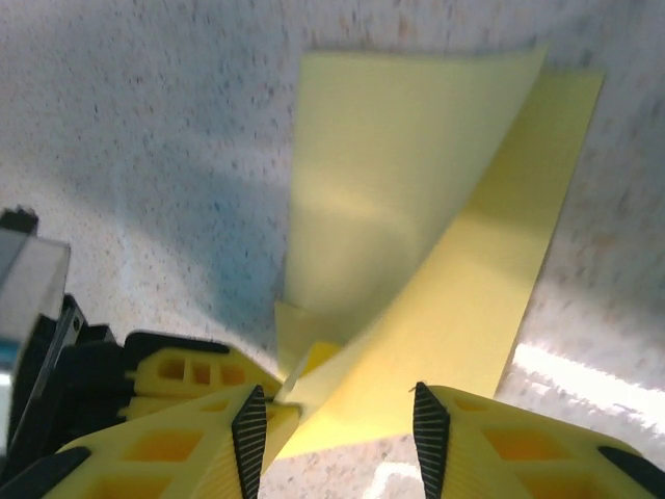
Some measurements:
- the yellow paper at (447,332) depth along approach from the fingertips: 44 millimeters
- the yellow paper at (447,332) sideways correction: Right: 37 millimeters
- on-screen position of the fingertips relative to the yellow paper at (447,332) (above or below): Below
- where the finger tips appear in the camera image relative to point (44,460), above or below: Above
